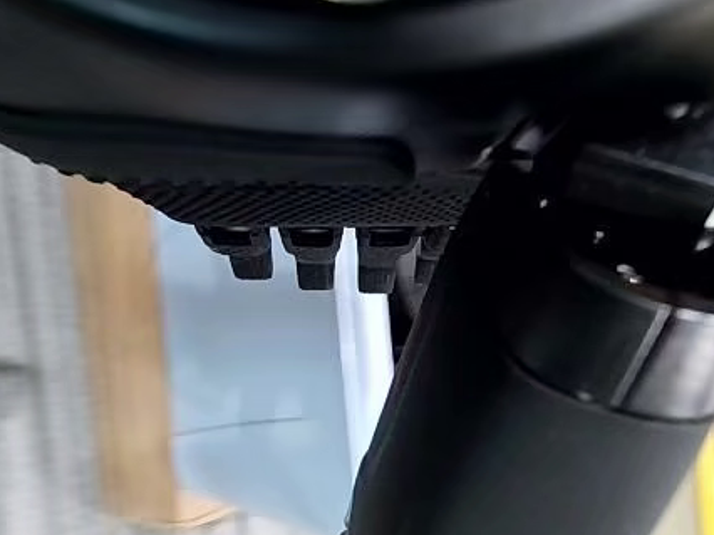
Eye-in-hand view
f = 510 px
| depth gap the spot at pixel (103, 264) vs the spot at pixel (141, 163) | 561 mm |
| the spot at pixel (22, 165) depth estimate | 629 mm |
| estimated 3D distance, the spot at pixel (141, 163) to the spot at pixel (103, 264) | 629 mm |
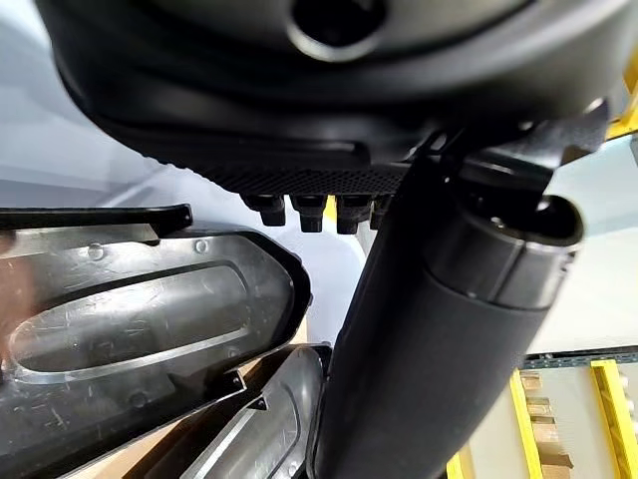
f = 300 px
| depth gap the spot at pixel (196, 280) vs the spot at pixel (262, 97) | 159 mm |
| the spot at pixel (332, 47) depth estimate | 43 mm |
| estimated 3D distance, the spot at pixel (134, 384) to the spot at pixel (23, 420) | 46 mm |
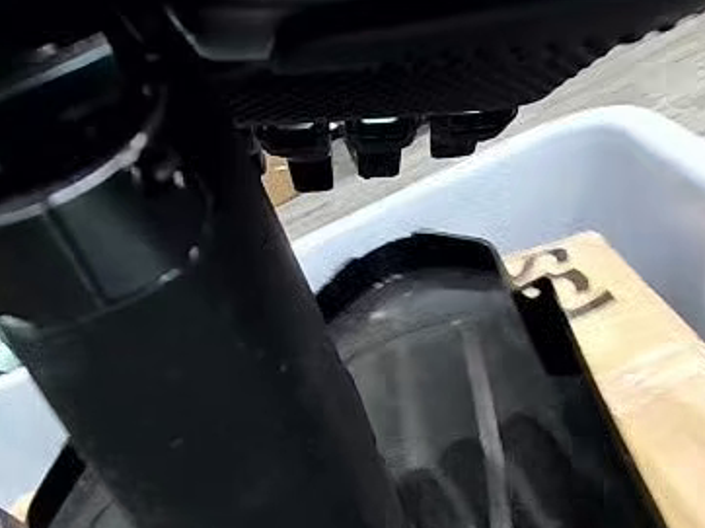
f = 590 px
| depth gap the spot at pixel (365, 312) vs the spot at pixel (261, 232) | 184 mm |
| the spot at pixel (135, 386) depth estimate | 62 mm |
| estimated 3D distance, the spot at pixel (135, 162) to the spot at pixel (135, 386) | 24 mm |
